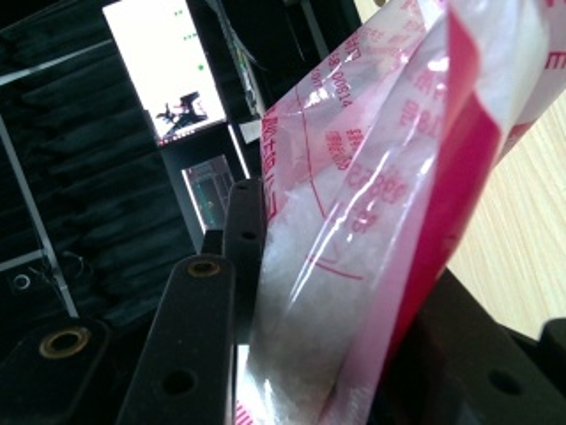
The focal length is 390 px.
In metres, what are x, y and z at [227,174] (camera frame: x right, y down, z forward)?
(-0.292, -0.198, 1.995)

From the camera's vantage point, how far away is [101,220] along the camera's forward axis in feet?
8.806

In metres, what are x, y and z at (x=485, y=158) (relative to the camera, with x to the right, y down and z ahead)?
(0.030, -0.008, 0.057)

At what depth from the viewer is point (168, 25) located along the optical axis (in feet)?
5.949

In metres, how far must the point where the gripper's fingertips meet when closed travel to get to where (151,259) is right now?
2.785

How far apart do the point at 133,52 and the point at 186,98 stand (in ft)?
1.095

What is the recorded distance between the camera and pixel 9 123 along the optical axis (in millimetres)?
2617

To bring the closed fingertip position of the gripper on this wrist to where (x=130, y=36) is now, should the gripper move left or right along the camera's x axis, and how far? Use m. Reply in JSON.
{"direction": "left", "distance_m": 0.747}

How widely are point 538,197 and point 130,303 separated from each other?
2828 millimetres

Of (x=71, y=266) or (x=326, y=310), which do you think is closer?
(x=326, y=310)

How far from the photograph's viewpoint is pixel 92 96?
2.633 m

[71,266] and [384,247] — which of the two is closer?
[384,247]

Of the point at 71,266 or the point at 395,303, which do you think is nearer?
the point at 395,303

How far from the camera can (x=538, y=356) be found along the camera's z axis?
2.57 inches

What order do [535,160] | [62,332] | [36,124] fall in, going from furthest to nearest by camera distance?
[36,124] > [535,160] > [62,332]

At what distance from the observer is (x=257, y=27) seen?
3.761 feet

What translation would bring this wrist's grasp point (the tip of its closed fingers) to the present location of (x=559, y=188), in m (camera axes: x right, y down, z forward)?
(0.200, -0.025, 0.178)

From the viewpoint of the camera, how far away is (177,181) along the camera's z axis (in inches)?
79.70

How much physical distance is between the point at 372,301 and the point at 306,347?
1.7 cm

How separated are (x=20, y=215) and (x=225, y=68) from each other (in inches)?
75.41

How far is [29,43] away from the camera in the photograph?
2.612 meters

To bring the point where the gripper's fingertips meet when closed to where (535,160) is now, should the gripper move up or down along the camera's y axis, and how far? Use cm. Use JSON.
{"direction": "up", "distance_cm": 4.8}

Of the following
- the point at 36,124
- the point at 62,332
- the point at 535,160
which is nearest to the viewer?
the point at 62,332

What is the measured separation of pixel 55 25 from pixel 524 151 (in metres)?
3.174

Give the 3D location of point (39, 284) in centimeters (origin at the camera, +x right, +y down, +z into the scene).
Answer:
(-174.0, 51.3, 265.6)

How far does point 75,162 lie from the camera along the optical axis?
8.695 ft

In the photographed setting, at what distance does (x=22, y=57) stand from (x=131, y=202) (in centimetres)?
128.5
